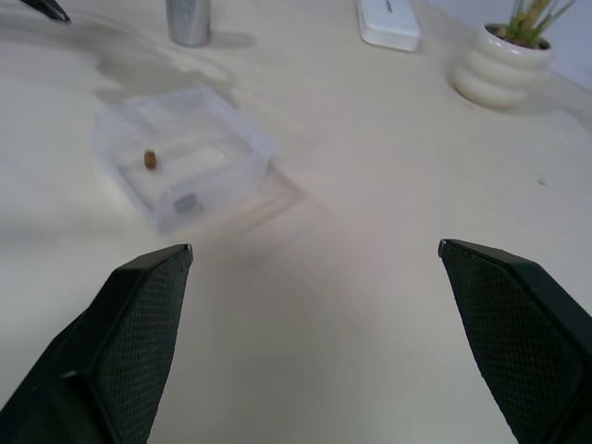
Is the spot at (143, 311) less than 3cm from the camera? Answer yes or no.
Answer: No.
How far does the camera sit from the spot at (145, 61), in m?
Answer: Roughly 0.414m from the viewpoint.
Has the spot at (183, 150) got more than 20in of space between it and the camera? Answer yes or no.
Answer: No.
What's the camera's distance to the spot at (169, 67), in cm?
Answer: It's 41.2cm away.
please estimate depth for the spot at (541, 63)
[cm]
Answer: I'd estimate 43.4cm.
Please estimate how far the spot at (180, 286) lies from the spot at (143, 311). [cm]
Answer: Roughly 2.5cm.
